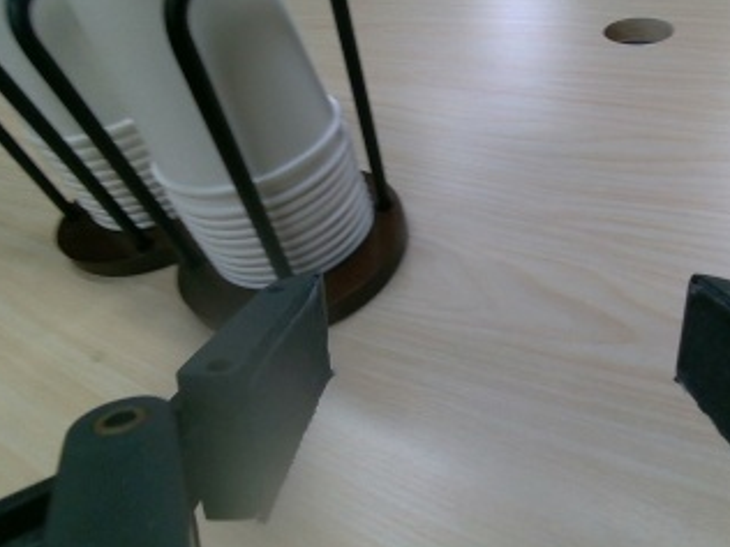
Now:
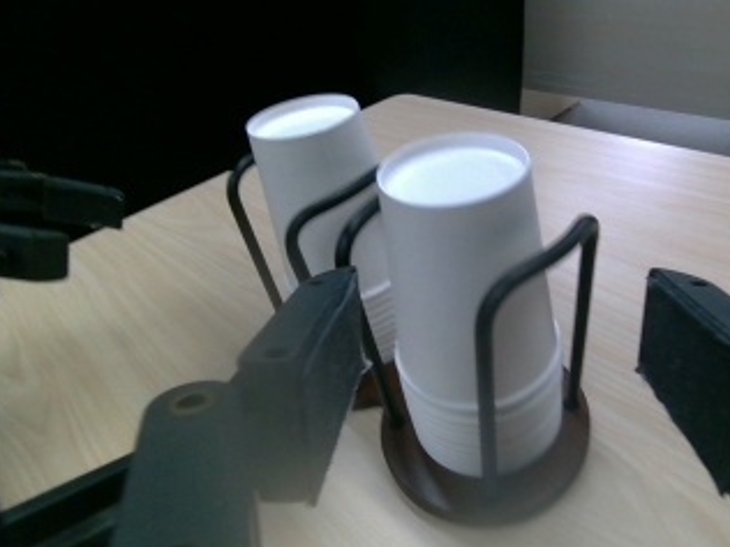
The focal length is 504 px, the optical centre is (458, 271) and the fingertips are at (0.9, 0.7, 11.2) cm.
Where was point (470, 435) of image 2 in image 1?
[247, 231]
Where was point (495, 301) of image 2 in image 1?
[177, 1]
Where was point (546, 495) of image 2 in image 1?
[356, 288]
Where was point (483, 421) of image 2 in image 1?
[249, 205]
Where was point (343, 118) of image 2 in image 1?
out of view
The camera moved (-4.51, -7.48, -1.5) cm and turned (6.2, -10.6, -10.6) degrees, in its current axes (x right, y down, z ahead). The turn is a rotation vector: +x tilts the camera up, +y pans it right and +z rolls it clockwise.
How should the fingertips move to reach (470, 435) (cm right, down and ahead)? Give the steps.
Match in image 1: (247, 231)
Lens distortion: small
With the camera's turn undone = (247, 231) rotated by (-6.2, 10.6, 10.6) degrees = (356, 259)
Disparity in y = 259 - 435 = -176 px
Pixels from centre = 259 - 271 = -12 px
Depth = (focal length * move down - pixels from centre * move ahead) / disparity = (504 * (-7.48) - (-12) * (-1.5)) / (-176) = (-3769.92 - 18) / (-176) = -3787.92 / (-176) = 21.5 cm
Right of the camera = (x - centre x) * depth / focal length = (470 - 458) * 21.5 / 504 = 0.5 cm
Down from the camera = (y - centre y) * depth / focal length = (435 - 271) * 21.5 / 504 = 7.0 cm
Offset = (right, down, depth) - fingertips = (0.5, 7.0, 21.5) - (0.9, 0.7, 11.2) = (-0.4, 6.3, 10.3) cm
Between the fingers? no
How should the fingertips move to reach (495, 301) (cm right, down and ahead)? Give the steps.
Match in image 1: (177, 1)
Lens distortion: small
With the camera's turn undone = (177, 1) rotated by (-6.2, 10.6, 10.6) degrees = (341, 50)
Disparity in y = 50 - 301 = -251 px
Pixels from centre = 50 - 271 = -221 px
Depth = (focal length * move down - pixels from centre * move ahead) / disparity = (504 * (-7.48) - (-221) * (-1.5)) / (-251) = (-3769.92 - 331.5) / (-251) = -4101.42 / (-251) = 16.3 cm
Right of the camera = (x - centre x) * depth / focal length = (495 - 458) * 16.3 / 504 = 1.2 cm
Down from the camera = (y - centre y) * depth / focal length = (301 - 271) * 16.3 / 504 = 1.0 cm
Offset = (right, down, depth) - fingertips = (1.2, 1.0, 16.3) - (0.9, 0.7, 11.2) = (0.3, 0.3, 5.1) cm
Between the fingers? no
